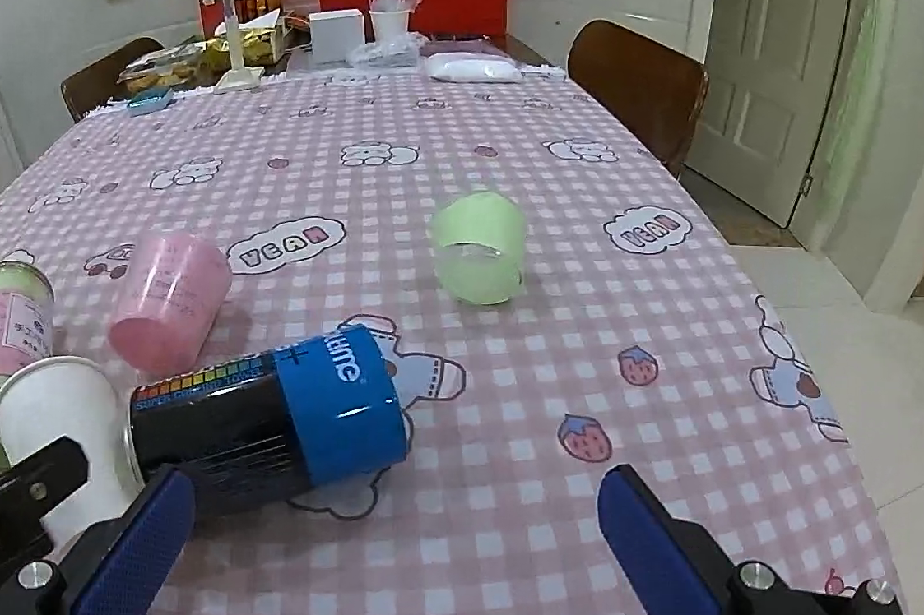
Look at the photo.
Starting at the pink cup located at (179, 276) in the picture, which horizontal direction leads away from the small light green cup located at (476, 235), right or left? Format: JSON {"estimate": "left"}
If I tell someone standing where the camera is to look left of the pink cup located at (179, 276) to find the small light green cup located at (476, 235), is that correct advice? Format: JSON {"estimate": "no"}
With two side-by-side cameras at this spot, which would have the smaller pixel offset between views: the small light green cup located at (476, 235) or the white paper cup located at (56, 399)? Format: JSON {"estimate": "the small light green cup"}
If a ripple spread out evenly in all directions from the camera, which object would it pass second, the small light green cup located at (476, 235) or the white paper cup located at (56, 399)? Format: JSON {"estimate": "the small light green cup"}
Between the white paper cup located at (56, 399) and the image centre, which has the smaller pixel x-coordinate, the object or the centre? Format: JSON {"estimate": "the object"}
